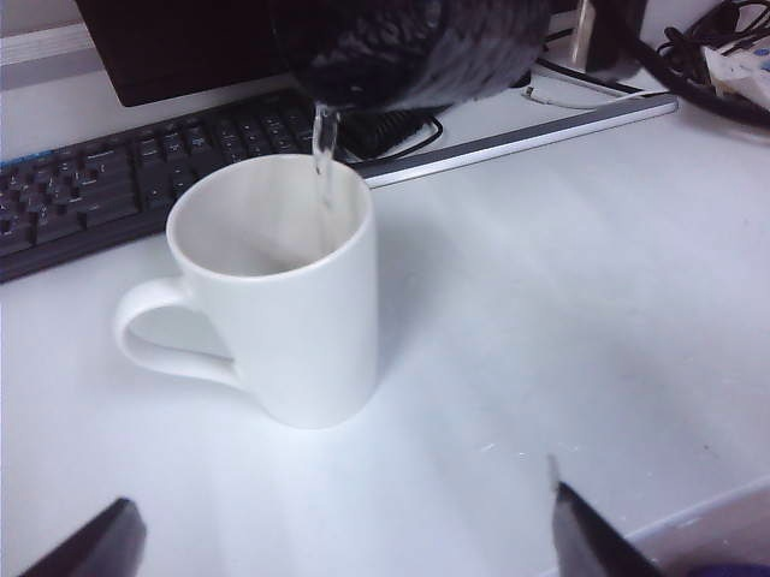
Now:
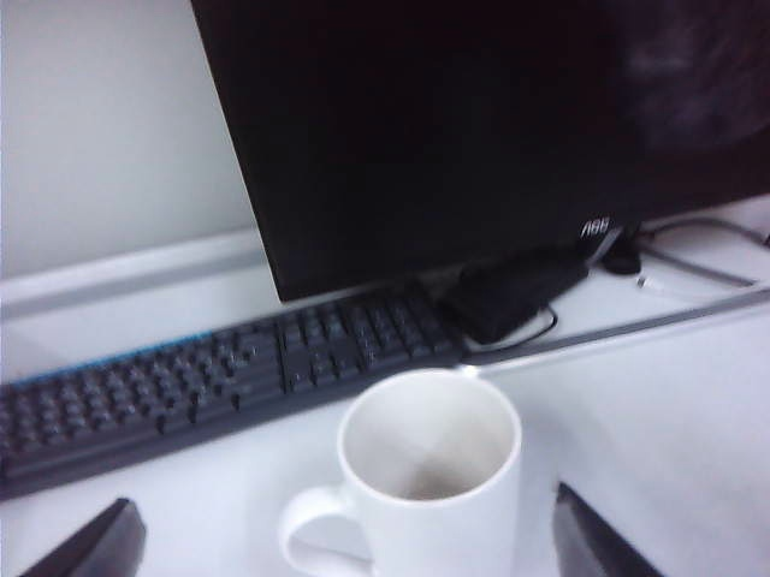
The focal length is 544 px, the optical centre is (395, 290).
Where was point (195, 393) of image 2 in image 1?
[34, 214]
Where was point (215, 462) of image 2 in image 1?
[67, 286]
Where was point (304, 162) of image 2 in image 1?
out of view
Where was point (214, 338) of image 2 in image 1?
[56, 157]
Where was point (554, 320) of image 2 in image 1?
[439, 129]
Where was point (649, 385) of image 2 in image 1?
[526, 189]
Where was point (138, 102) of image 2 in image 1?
out of view
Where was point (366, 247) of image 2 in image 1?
[218, 33]
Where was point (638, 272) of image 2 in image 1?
[527, 81]
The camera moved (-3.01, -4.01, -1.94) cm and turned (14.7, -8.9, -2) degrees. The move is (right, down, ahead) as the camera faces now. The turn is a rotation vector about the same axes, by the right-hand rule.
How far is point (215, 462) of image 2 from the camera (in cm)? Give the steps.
In image 1: (67, 286)
Lens distortion: small
Corrected for the turn = (67, 286) rotated by (-14.7, 8.9, 2) degrees = (164, 414)
Disparity in x = 164 - 215 = -51 px
Pixels from centre = 164 - 395 = -231 px
Depth = (focal length * move right - pixels from centre * move ahead) / disparity = (544 * (-3.01) - (-231) * (-1.94)) / (-51) = (-1637.44 - 448.14) / (-51) = -2085.58 / (-51) = 40.9 cm
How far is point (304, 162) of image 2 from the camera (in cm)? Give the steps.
In image 1: out of view, so can't triangulate
Depth ~ 39.1 cm
